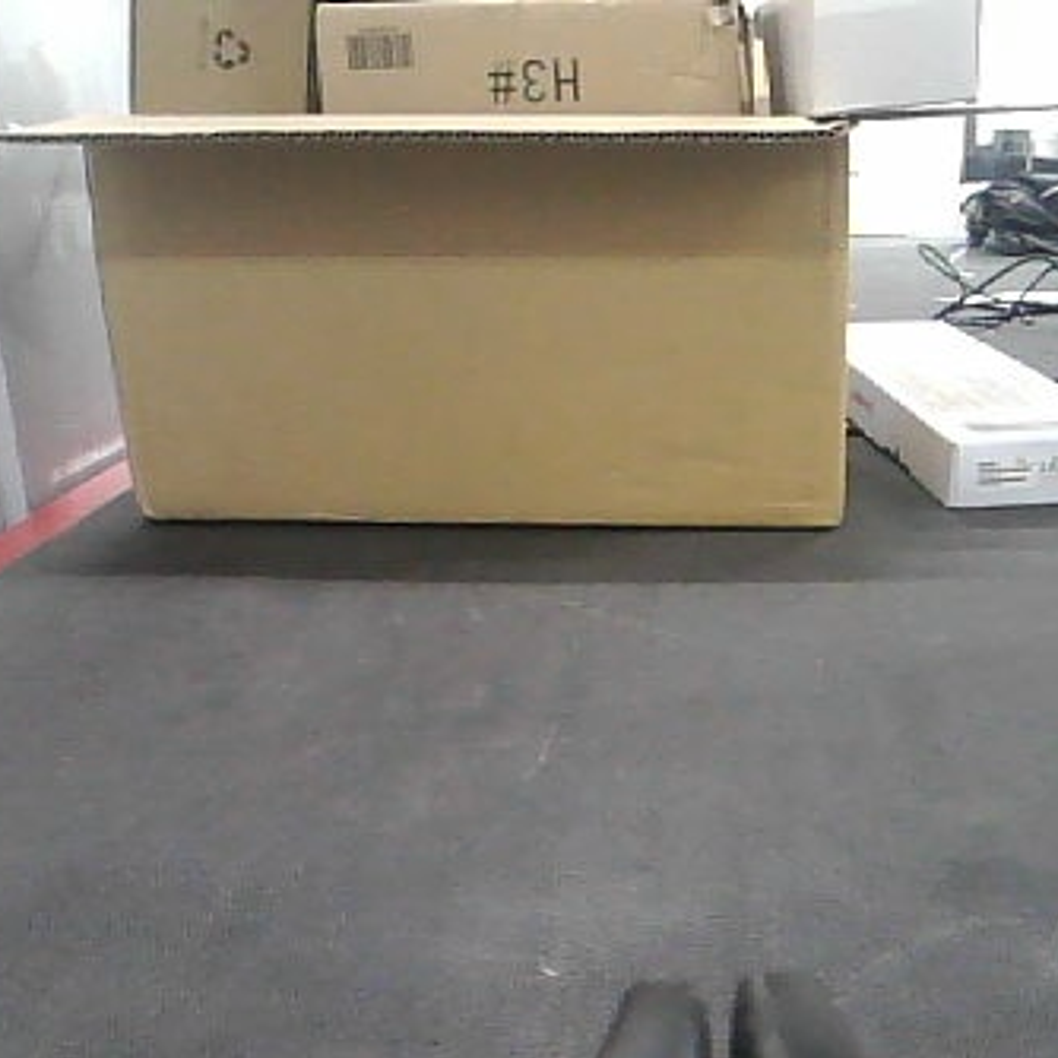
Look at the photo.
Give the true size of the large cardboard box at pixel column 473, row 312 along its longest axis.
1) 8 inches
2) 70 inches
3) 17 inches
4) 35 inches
3)
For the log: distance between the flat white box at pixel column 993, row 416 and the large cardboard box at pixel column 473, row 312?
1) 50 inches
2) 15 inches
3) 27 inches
2)
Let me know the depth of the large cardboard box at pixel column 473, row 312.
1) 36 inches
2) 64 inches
1)
